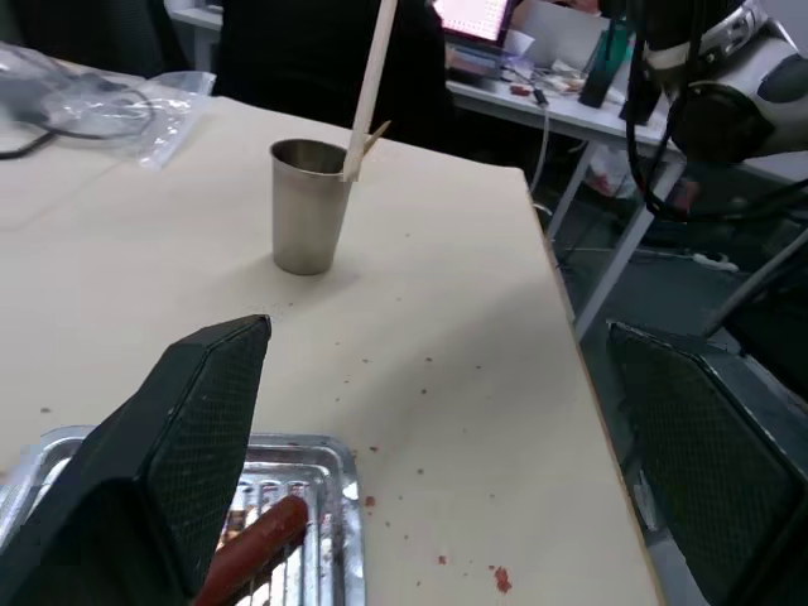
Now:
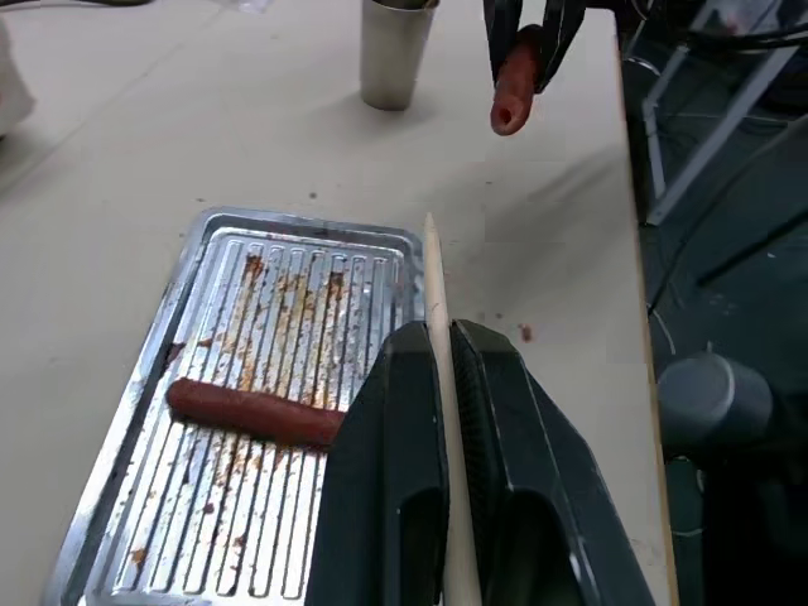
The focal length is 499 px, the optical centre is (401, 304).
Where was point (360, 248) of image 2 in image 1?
[269, 468]
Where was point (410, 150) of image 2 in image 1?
[333, 324]
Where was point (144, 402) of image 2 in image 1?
out of view
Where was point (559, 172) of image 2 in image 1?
[503, 341]
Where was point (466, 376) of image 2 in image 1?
on the gripper
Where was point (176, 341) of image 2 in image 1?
out of view
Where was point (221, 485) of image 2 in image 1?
out of view
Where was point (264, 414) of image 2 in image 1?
out of view
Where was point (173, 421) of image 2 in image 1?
out of view
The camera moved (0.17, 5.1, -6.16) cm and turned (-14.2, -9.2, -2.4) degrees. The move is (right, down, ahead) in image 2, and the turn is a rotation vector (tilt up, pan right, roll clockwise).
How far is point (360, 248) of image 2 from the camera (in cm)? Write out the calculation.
In image 1: (269, 468)
Lens distortion: small
With the camera's turn undone = (269, 468) rotated by (14.2, 9.2, 2.4) degrees = (353, 332)
Parallax in y = 332 - 248 = 84 px
Pixels from centre = 332 - 304 = 28 px
Depth = (focal length · move down - pixels from centre · move ahead) / parallax = (499 · 5.1 - 28 · (-6.16)) / 84 = (2544.9 - (-172.48)) / 84 = 2717.38 / 84 = 32.3 cm
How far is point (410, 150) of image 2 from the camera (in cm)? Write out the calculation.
In image 1: (333, 324)
Lens distortion: small
With the camera's turn undone = (333, 324) rotated by (14.2, 9.2, 2.4) degrees = (415, 198)
Parallax in y = 198 - 150 = 48 px
Pixels from centre = 198 - 304 = -106 px
Depth = (focal length · move down - pixels from centre · move ahead) / parallax = (499 · 5.1 - (-106) · (-6.16)) / 48 = (2544.9 - 652.96) / 48 = 1891.94 / 48 = 39.4 cm
